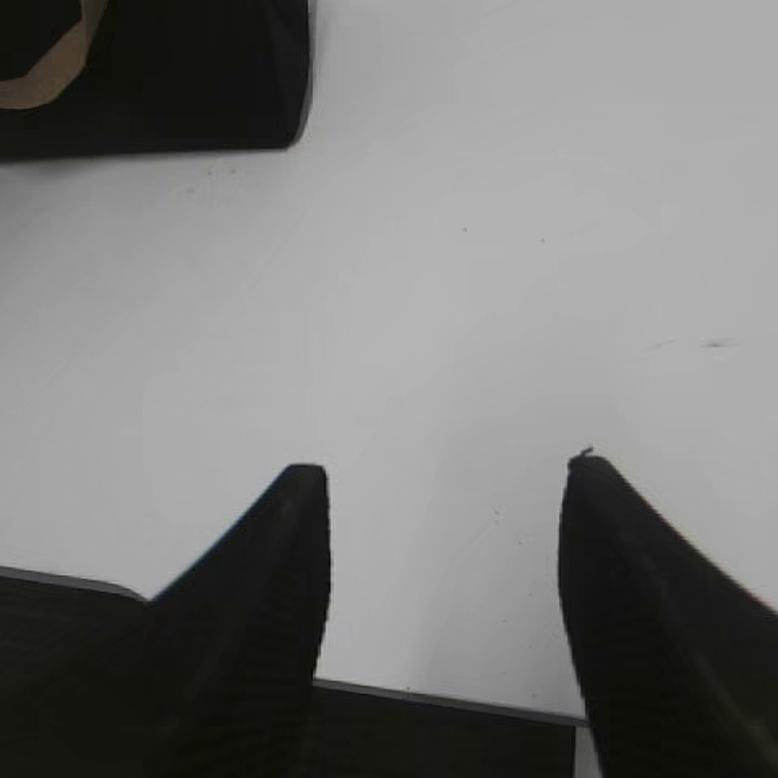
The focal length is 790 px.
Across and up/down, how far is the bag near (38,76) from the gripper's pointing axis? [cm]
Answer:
left 19.9 centimetres, up 3.6 centimetres
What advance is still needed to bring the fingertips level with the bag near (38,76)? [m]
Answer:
0.330 metres
